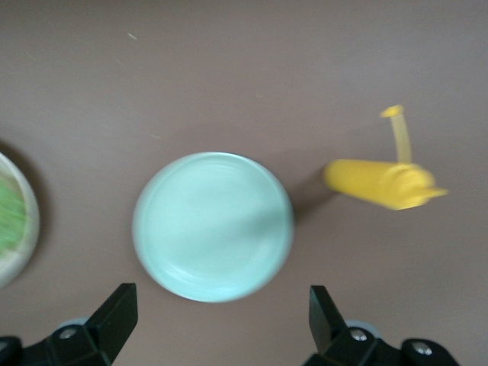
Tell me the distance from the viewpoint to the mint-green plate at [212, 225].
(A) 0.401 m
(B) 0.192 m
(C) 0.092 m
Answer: A
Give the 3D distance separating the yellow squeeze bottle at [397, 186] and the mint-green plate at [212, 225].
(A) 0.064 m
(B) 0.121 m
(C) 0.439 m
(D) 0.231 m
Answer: D
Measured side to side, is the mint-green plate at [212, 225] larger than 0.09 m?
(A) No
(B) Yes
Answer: B
